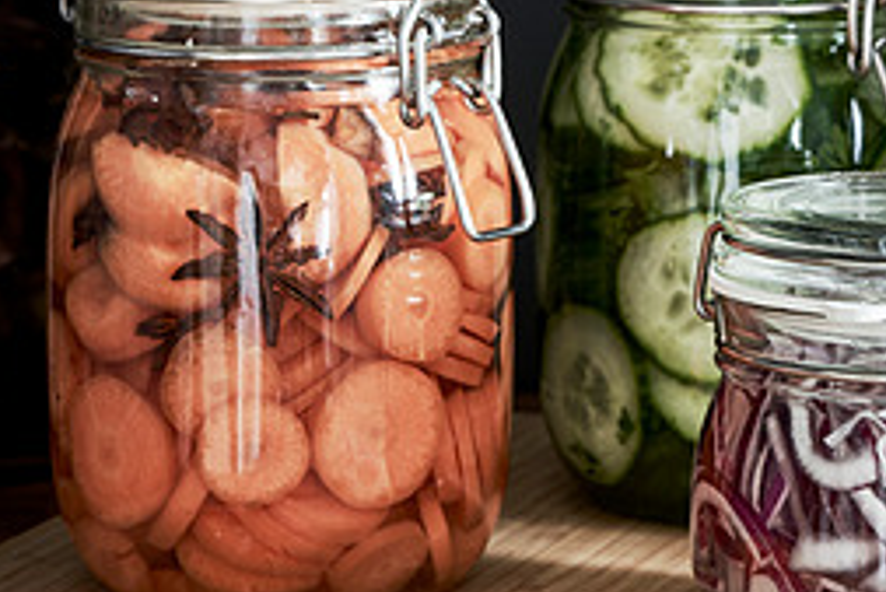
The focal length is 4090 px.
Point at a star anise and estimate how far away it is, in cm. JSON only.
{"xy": [257, 260], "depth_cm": 92.9}
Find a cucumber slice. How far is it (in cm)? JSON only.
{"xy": [702, 89], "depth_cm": 100.4}
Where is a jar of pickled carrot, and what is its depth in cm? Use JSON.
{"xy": [281, 250], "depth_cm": 93.0}
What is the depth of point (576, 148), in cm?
102.7
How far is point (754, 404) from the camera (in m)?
0.899
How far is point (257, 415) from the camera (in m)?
0.928
